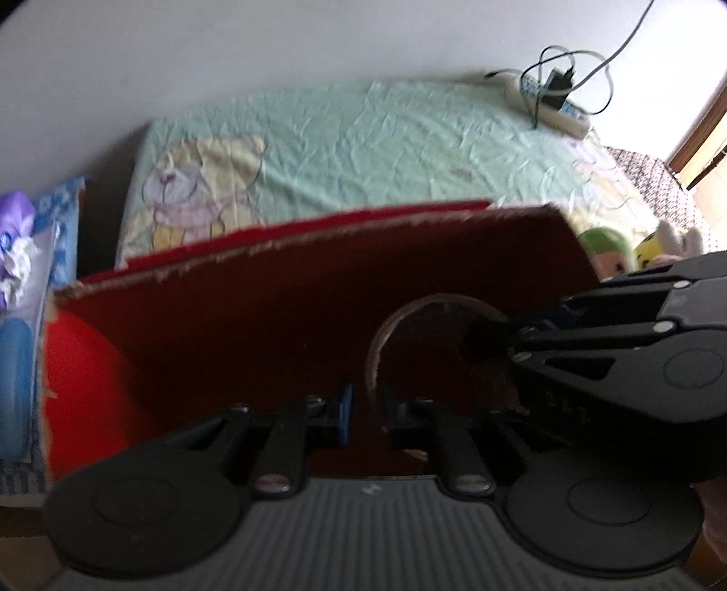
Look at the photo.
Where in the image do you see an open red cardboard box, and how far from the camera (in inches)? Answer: <317, 290>, 7 inches
